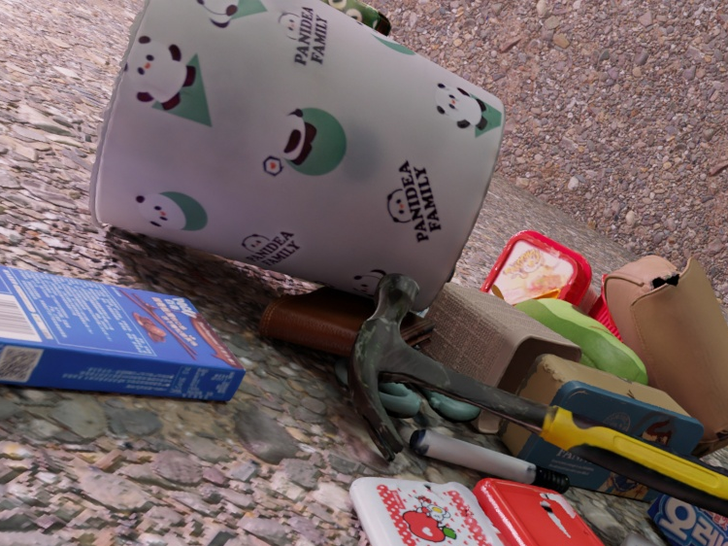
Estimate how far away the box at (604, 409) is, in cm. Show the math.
Opposite edges: (533, 366), (695, 448)
Actual size ≈ 14.8 cm
Apparent size = √((695 - 533)² + (448 - 366)²) = 182 px
Focal length ≈ 890 px
Depth = focal length × actual size / apparent size = 890 × 14.8 / 182 = 72.4 cm
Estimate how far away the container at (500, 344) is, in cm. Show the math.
Opposite edges: (441, 289), (579, 361)
Actual size ≈ 13.1 cm
Apparent size = √((579 - 441)² + (361 - 289)²) = 156 px
Depth = focal length × actual size / apparent size = 890 × 13.1 / 156 = 74.7 cm
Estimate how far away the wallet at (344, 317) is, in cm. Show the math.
Opposite edges: (273, 300), (426, 340)
Actual size ≈ 12.2 cm
Apparent size = √((426 - 273)² + (340 - 300)²) = 158 px
Depth = focal length × actual size / apparent size = 890 × 12.2 / 158 = 68.7 cm
